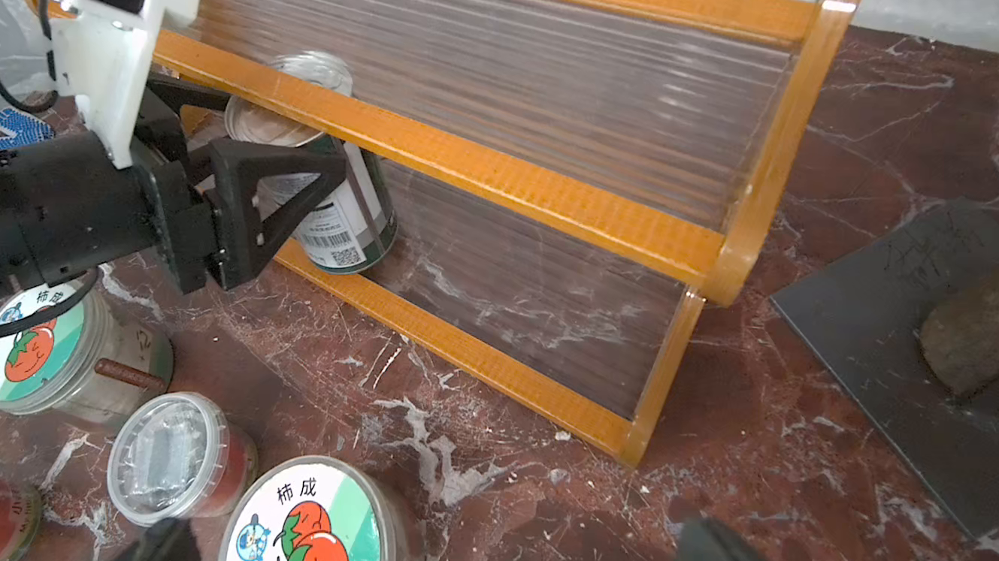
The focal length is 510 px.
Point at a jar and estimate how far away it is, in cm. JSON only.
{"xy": [87, 363], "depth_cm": 32.1}
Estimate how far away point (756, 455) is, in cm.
29.3
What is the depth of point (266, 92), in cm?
28.0
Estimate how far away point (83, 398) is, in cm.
32.9
